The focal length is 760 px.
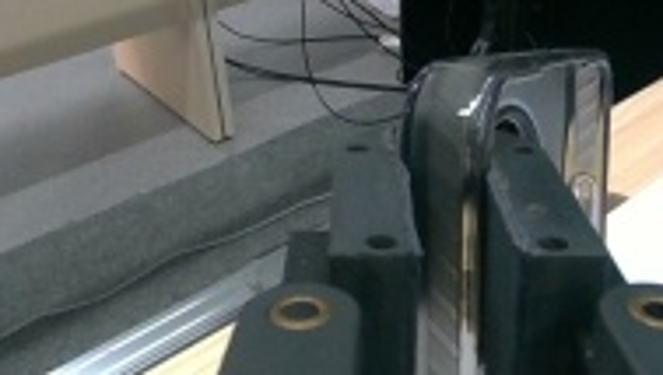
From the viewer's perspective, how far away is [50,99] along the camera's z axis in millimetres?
2127

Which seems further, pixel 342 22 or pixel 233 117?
pixel 342 22

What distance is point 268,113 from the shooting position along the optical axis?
6.489 ft

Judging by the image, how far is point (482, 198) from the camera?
95mm

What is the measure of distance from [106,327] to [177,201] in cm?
37.3

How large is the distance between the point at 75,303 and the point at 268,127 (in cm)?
65.9

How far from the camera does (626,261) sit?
0.453 metres

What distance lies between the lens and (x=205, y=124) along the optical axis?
1.882m

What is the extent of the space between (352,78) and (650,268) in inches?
66.15

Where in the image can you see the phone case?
(506, 96)

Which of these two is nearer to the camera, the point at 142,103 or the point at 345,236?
the point at 345,236

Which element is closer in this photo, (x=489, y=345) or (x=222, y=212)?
(x=489, y=345)

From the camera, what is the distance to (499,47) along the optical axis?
1551mm

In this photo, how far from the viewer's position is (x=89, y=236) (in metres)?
1.629

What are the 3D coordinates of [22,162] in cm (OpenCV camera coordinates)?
(-74.2, -6.2, 187.4)

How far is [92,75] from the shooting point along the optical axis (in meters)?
2.227

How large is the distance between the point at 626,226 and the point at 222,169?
4.548 ft

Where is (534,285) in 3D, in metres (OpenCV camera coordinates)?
(0.021, 0.010, 0.077)
